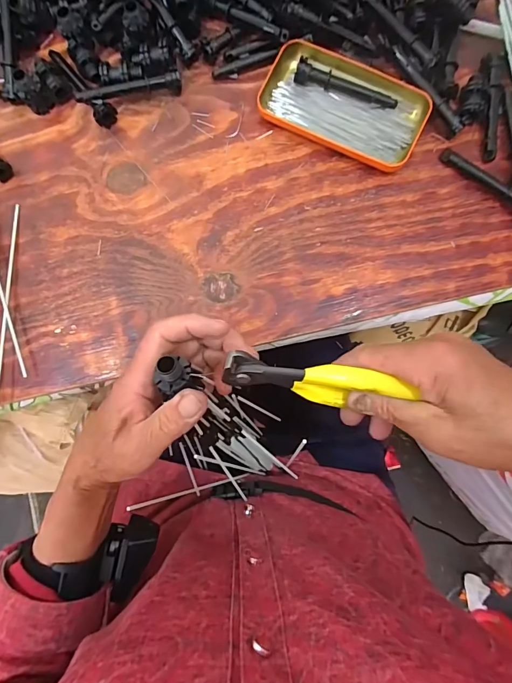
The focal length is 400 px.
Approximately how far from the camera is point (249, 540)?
0.328 meters

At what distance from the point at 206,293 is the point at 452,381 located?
0.217 m

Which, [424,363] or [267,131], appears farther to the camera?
[267,131]

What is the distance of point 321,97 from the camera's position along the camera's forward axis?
1.235ft

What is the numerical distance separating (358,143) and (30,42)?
32.5 cm

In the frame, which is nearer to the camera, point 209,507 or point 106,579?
point 106,579

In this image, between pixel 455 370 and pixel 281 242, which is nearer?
pixel 455 370

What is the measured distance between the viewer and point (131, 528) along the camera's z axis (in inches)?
13.52

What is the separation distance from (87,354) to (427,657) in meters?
0.322

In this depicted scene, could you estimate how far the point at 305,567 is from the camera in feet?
0.945

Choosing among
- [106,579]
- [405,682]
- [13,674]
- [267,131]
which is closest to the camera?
[405,682]

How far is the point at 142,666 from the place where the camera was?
20.2 centimetres

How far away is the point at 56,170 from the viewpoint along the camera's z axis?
382mm

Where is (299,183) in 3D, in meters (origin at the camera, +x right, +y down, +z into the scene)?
(0.040, -0.146, 0.368)

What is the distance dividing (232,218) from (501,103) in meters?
0.263

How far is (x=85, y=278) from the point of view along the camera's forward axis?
366 millimetres

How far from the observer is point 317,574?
10.95 inches

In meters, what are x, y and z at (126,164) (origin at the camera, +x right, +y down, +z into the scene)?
(-0.122, -0.168, 0.377)

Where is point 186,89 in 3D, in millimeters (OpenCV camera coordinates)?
(-66, -241, 382)

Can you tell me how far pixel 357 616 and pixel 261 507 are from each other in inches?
6.58

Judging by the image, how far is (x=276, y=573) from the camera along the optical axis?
0.283 m

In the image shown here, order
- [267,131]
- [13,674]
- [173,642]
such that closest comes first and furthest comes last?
[173,642] → [13,674] → [267,131]

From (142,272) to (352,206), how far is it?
0.659 feet
